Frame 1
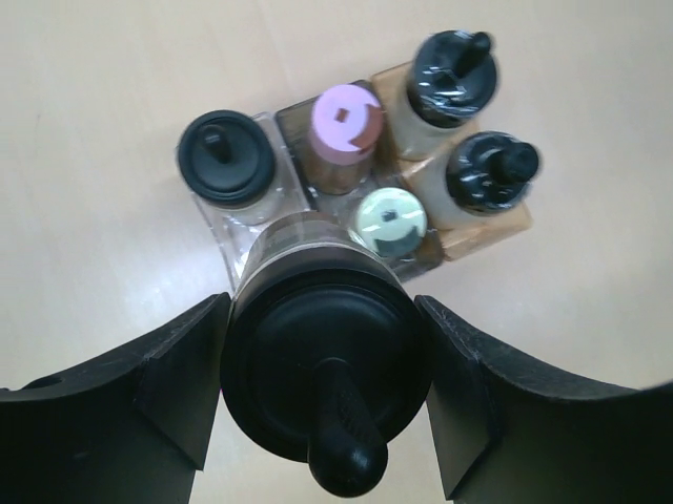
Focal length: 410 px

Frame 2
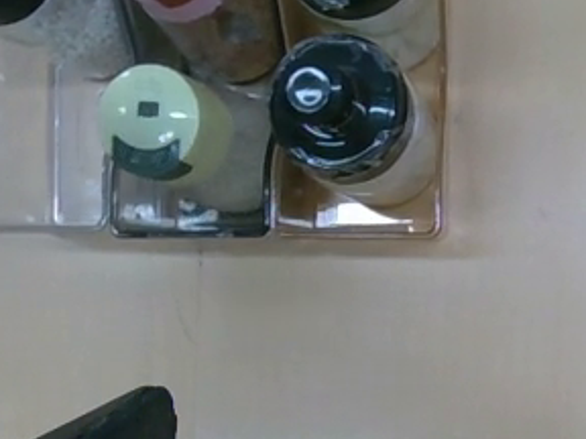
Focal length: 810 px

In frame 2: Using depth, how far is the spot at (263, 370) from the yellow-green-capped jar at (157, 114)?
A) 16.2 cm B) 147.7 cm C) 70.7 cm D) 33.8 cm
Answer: A)
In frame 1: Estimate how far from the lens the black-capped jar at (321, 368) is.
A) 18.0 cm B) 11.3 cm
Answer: B)
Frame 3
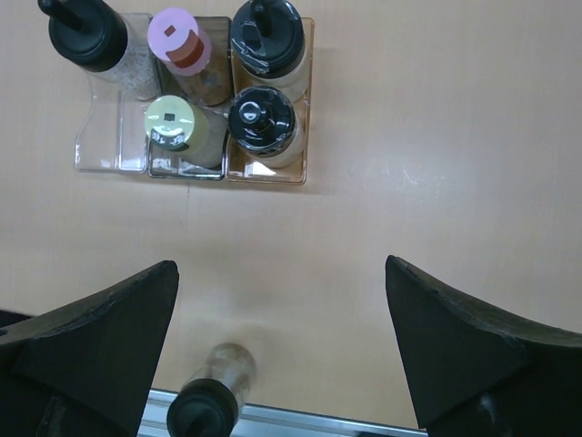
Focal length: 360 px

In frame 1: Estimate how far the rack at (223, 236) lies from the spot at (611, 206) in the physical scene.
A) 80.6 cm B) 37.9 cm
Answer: B)
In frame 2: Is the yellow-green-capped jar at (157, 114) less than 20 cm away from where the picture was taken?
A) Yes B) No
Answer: B)
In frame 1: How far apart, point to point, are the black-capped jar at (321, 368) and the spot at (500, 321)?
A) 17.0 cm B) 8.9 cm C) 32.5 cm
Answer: C)
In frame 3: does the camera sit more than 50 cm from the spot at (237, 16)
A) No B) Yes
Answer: A)
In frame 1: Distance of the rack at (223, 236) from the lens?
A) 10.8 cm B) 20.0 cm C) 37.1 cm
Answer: C)
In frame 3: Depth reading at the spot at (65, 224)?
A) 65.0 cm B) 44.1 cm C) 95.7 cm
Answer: B)
